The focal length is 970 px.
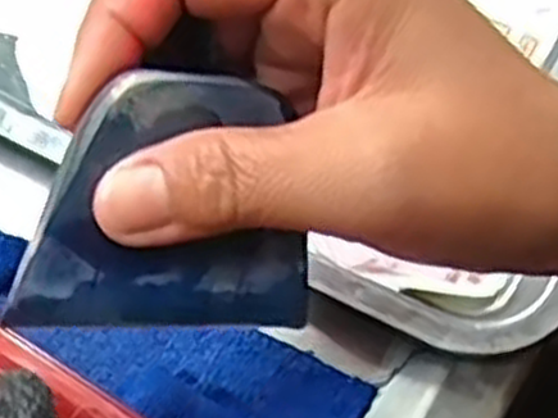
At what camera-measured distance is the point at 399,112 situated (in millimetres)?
202

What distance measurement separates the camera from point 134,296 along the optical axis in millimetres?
221

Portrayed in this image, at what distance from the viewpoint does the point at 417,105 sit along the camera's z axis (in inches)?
7.97

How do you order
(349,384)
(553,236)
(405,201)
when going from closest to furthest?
(405,201), (553,236), (349,384)

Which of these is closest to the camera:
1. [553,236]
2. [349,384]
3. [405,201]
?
[405,201]

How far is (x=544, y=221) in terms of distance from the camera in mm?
215

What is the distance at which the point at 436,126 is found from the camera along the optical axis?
202 mm

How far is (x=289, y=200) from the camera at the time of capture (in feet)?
0.65

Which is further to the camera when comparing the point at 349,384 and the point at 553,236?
the point at 349,384

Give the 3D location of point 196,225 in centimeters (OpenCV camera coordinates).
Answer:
(-1.7, 0.3, 20.4)

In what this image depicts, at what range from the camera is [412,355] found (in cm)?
33.9

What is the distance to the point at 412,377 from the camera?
0.34 metres

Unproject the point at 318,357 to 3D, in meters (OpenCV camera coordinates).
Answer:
(0.014, 0.052, 0.342)

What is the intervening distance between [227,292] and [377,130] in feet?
0.19

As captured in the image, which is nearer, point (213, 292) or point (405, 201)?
point (405, 201)

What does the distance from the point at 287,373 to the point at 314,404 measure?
1.4 cm

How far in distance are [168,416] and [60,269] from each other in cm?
8.8

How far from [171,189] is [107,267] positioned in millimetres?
27

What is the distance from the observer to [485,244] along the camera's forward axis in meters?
0.21

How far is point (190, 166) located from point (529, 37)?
233mm

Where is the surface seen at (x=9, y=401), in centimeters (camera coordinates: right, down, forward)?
(-5.7, 4.1, 19.9)
